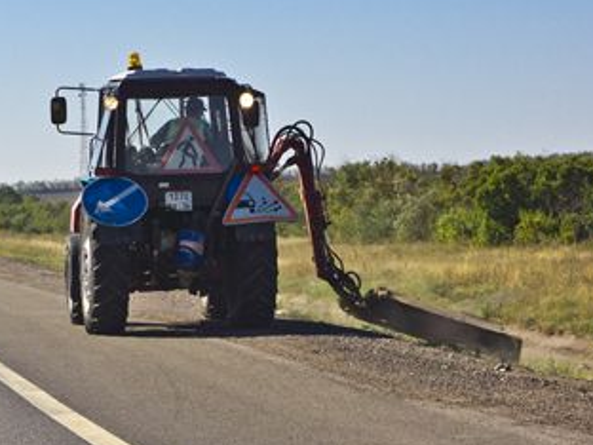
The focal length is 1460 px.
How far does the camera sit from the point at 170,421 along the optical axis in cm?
930

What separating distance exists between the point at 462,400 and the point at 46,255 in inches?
1421

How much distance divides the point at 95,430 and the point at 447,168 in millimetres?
45859

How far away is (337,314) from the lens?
21.7 metres

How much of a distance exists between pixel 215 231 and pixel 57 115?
2079 mm

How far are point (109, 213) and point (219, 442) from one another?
271 inches

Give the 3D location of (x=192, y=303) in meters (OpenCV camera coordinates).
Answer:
(-1.57, 1.23, 22.13)

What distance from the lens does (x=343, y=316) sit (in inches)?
840

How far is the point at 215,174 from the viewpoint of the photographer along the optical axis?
15.6 metres

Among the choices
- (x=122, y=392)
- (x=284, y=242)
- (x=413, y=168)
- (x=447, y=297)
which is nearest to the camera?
(x=122, y=392)

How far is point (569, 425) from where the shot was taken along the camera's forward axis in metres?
9.17

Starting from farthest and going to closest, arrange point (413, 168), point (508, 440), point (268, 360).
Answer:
point (413, 168) → point (268, 360) → point (508, 440)

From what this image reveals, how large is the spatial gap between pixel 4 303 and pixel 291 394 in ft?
37.6

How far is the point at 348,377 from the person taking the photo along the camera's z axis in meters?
11.6

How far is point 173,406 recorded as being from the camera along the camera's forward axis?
9.97 metres

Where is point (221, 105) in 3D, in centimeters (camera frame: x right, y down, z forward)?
(-81, -126, 1576)

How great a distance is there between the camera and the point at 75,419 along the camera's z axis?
940 centimetres

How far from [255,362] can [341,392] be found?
2038 millimetres

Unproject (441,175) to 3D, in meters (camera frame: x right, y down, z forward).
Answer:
(5.36, -1.72, 53.88)

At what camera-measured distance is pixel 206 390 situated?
10.7 metres

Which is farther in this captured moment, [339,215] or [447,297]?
[339,215]

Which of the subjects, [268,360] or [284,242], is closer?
[268,360]

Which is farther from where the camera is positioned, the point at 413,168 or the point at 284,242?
the point at 413,168
